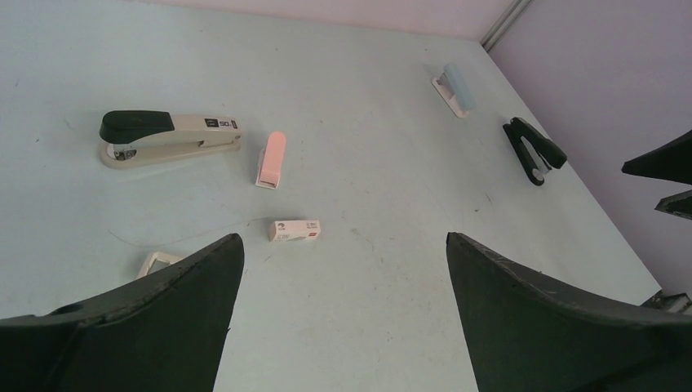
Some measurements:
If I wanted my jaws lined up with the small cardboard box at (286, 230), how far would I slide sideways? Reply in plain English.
With respect to the gripper tips, the lateral displacement of the small cardboard box is 7 cm to the left.

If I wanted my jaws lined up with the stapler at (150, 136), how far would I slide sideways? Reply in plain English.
With respect to the gripper tips, the lateral displacement of the stapler at (150, 136) is 21 cm to the left.

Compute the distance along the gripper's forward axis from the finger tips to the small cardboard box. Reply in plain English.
Along the gripper's pointing direction, the small cardboard box lies ahead of the fingertips by 14 cm.

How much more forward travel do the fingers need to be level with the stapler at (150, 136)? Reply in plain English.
Ignoring sideways offset, the stapler at (150, 136) is ahead of the fingertips along the gripper's axis by 20 cm.

